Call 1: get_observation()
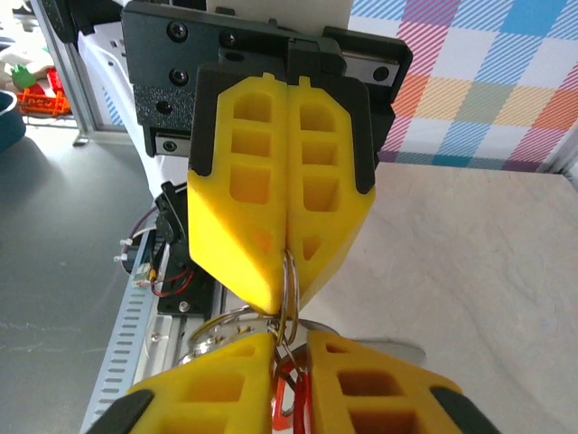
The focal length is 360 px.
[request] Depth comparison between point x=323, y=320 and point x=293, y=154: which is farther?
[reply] point x=323, y=320
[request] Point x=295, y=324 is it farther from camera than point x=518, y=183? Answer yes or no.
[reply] no
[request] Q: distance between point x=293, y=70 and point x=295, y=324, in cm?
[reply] 7.4
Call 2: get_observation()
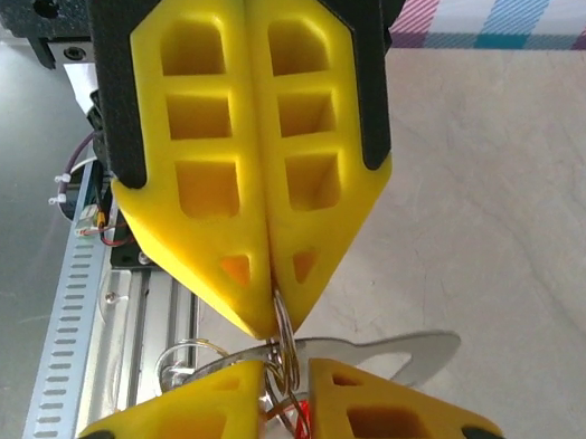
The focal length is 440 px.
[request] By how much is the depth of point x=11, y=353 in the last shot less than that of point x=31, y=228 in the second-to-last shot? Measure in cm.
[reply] 14.7
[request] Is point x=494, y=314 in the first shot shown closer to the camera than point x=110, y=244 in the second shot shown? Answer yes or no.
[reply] no
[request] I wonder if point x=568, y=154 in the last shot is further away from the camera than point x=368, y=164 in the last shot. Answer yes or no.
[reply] yes
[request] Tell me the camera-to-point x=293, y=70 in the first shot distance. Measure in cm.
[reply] 10.8
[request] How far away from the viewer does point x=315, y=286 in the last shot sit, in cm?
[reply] 8.1
